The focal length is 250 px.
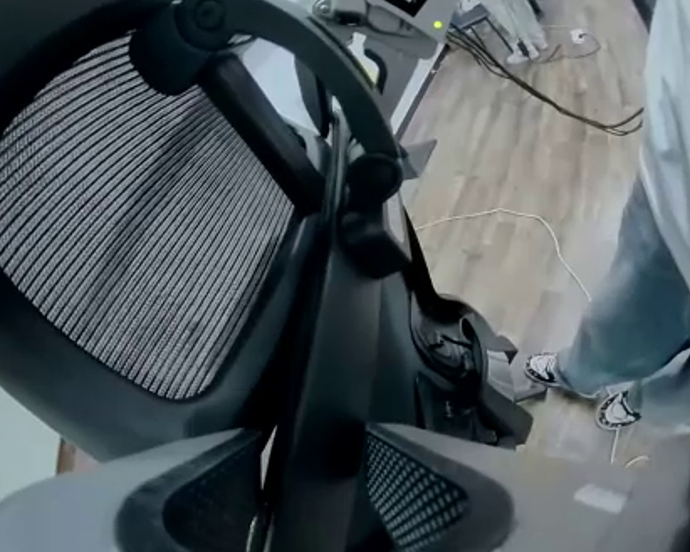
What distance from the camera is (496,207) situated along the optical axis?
1305 mm

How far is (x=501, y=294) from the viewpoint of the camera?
107.4 cm

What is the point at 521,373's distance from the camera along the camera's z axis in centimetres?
84.7

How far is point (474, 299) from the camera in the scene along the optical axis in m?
1.155

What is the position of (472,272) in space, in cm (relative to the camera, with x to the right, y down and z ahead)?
(63.5, -2.6, 123.1)

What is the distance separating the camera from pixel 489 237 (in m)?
1.254

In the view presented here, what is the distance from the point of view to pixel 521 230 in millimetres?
1141

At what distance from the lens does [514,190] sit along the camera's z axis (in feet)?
4.143

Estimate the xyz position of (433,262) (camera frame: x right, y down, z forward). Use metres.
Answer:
(0.503, -0.080, 1.433)

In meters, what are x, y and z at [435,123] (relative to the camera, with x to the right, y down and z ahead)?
(0.831, -1.365, 2.120)

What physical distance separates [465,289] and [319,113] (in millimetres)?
1174

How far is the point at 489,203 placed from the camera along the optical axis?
134.5cm

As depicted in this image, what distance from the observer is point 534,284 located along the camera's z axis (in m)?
0.982
